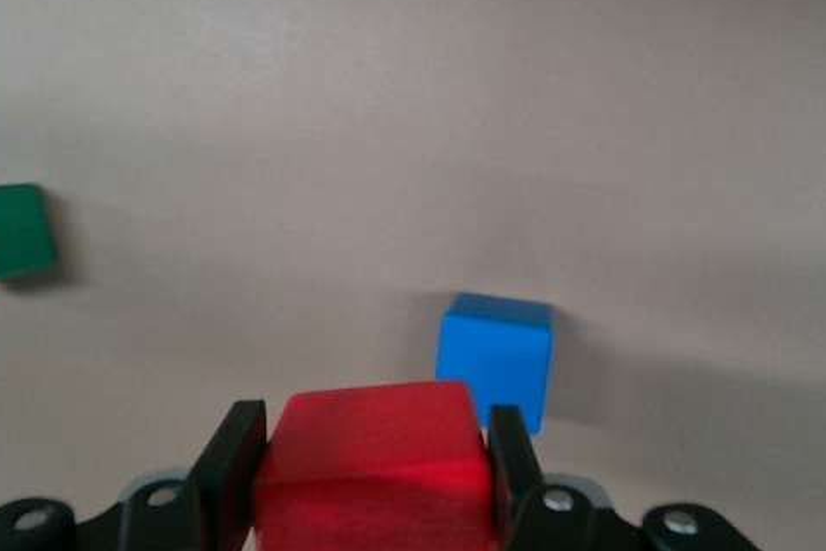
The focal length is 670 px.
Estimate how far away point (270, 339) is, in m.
0.366
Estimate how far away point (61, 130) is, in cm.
38.2
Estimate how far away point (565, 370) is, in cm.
33.6
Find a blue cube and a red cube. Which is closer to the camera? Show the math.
Blue cube: at (496, 360), depth: about 29.4 cm
Red cube: at (368, 487), depth: about 14.0 cm
Comparison: 14.0 < 29.4
Closer to the camera: red cube
